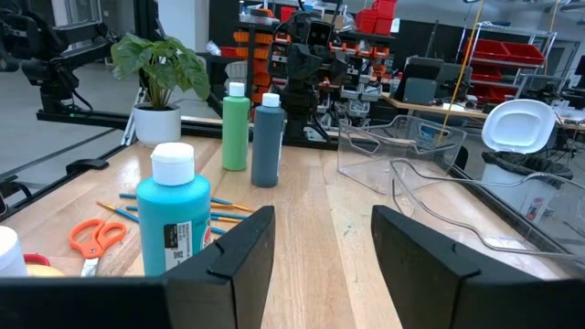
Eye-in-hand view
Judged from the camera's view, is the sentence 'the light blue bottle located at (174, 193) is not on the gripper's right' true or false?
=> True
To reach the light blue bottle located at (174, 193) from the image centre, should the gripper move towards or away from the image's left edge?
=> Towards
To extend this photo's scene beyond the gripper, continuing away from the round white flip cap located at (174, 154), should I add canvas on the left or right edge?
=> Right
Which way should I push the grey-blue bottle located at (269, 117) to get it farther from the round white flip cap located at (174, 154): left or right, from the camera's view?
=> Right
